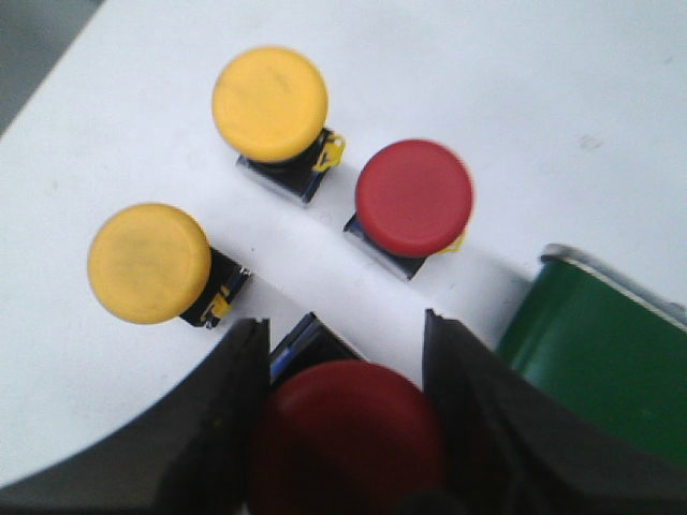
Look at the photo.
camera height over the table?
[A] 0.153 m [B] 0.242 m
[B] 0.242 m

